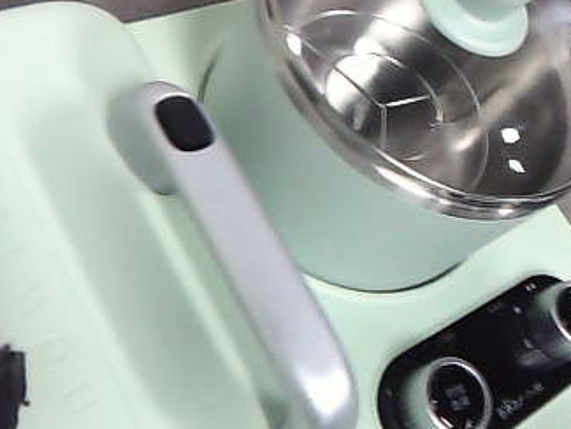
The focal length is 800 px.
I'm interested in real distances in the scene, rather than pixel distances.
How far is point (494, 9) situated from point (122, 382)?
0.596 feet

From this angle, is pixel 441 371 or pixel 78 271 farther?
pixel 441 371

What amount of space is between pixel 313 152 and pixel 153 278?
0.235 feet

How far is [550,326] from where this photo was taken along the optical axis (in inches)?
14.17

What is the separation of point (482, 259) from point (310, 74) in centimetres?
15.5

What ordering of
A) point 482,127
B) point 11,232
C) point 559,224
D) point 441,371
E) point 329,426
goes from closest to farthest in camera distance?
point 329,426 < point 11,232 < point 441,371 < point 482,127 < point 559,224

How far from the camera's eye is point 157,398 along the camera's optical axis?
26.5 cm

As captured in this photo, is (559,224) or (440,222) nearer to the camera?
(440,222)

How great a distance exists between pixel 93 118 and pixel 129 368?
0.097 metres

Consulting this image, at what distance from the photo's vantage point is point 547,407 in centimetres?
35.7

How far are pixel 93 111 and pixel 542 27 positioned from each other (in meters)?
0.196

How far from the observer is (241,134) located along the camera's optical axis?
12.54 inches

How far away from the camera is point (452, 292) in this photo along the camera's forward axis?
367 millimetres

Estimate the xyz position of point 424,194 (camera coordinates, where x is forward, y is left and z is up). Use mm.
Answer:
(272, -48, 7)

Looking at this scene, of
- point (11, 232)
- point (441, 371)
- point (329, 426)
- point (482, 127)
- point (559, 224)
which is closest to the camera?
point (329, 426)

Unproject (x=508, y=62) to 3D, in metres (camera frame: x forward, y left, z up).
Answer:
(0.351, -0.100, 0.068)

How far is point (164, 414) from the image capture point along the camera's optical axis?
0.264 m

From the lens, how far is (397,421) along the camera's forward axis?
32.6 cm

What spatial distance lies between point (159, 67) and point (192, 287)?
12.4 centimetres

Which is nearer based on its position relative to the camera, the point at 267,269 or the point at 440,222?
the point at 267,269

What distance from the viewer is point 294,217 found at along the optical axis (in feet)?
1.039

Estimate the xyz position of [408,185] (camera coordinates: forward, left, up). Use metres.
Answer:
(0.271, -0.042, 0.010)

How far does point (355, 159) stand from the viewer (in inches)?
10.69
